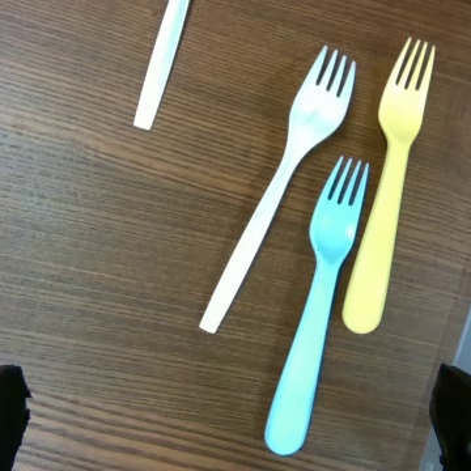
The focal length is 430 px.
Operator: Does aligning the hand with the white handle at pixel (249,244) involve moving right? Answer in JSON.
Robot: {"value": true}
Operator: Distance of the pale-yellow plastic fork at pixel (406,90) from the gripper fingertips? In cm, please. Answer in JSON.
Robot: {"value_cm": 20.4}
Operator: In the gripper's own coordinates, how far up or down is the white fork at pixel (322,102) from its approach axis? In cm, please. Answer in JSON. Use signs: + is up.
Robot: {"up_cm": 3.8}
Operator: how far is the hand from the blue fork at pixel (336,216) at the finger tips
In cm, please. Answer in JSON.
Robot: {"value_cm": 15.2}
